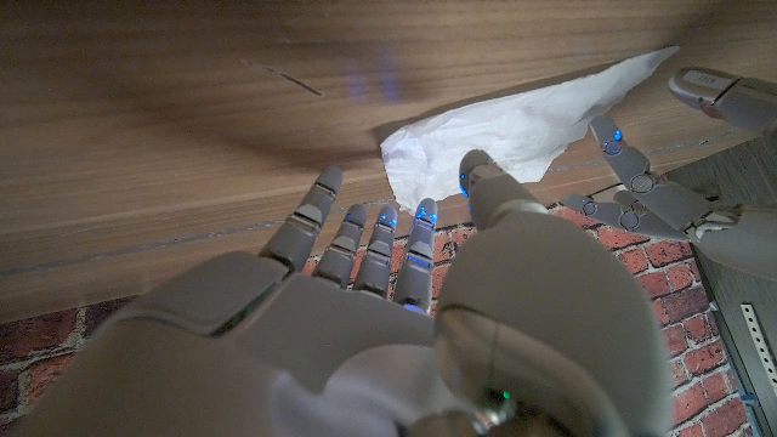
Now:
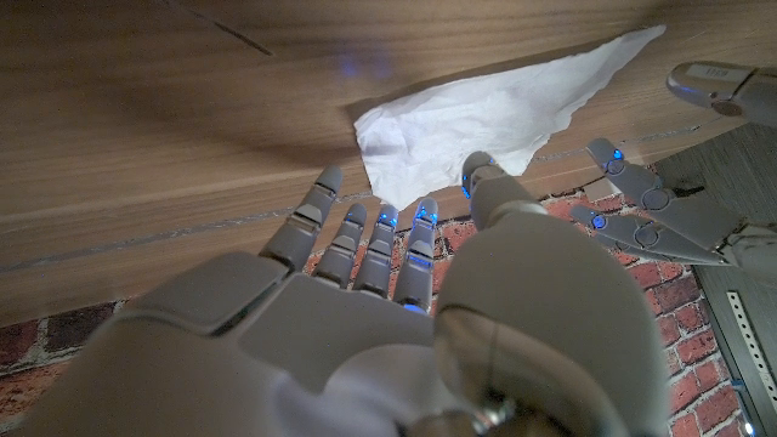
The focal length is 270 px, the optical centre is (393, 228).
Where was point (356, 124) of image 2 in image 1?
[382, 144]
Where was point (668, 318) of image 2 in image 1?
[676, 328]
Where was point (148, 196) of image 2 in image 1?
[198, 202]
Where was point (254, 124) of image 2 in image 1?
[297, 146]
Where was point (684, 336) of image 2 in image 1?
[692, 347]
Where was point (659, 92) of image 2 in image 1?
[668, 112]
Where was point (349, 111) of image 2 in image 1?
[377, 133]
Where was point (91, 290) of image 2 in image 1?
[129, 283]
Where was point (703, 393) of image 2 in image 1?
[710, 405]
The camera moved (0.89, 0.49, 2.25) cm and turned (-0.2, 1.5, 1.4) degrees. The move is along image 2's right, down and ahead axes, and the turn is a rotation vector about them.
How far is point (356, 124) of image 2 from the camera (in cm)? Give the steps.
Same point in image 1: (382, 144)
Lens distortion: small, but non-square pixels can throw off triangulation
Depth by eye: about 17.0 cm
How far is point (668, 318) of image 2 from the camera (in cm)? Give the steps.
Same point in image 1: (676, 328)
Lens distortion: small
Without the rotation = (676, 328) rotated by (0.2, -1.5, -1.4) degrees = (663, 318)
Parallax in x = 663 - 668 = -5 px, too small to triangulate
Depth by eye: about 71.0 cm
